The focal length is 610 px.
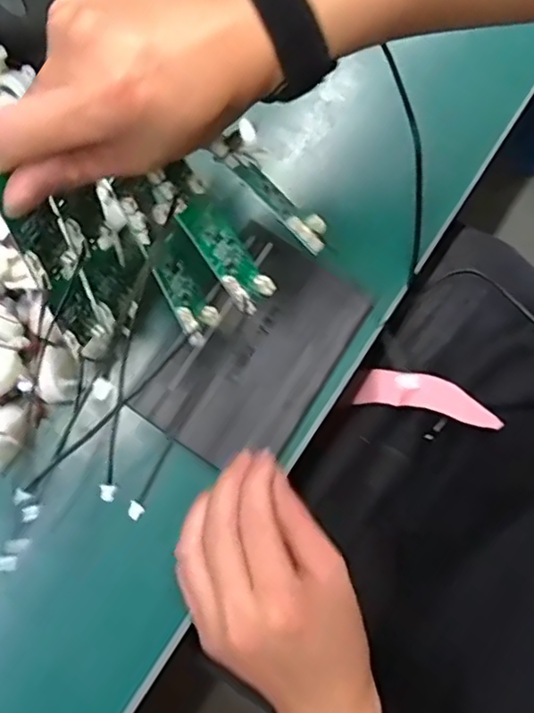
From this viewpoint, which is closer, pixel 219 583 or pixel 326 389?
pixel 219 583

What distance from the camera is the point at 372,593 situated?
45.6 centimetres

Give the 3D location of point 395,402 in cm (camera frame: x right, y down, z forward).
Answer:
(10.1, 3.5, 50.8)

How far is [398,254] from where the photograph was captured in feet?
1.514

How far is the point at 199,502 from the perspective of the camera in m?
0.360

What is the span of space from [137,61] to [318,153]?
257mm

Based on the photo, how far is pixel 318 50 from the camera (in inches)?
9.98

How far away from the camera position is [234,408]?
0.389m

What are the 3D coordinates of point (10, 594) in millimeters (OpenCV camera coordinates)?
(-155, 141, 372)

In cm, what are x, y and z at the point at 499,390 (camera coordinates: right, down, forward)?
(18.5, 2.5, 51.6)

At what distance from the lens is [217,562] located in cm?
33.6

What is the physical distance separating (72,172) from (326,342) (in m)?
0.227

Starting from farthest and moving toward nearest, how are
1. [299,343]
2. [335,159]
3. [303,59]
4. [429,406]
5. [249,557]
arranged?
1. [429,406]
2. [335,159]
3. [299,343]
4. [249,557]
5. [303,59]

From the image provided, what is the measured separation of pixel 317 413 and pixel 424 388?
0.454ft

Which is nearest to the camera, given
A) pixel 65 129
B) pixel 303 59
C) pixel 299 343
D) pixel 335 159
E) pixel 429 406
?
pixel 65 129

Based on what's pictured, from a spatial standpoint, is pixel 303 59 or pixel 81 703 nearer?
pixel 303 59

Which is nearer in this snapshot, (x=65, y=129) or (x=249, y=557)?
(x=65, y=129)

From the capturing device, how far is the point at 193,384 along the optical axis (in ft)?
1.269

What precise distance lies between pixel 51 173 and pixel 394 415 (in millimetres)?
359

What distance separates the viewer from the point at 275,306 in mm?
408

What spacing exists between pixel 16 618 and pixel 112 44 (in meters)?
0.333

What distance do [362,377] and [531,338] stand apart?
0.136m

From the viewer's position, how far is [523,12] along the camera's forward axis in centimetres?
28.1
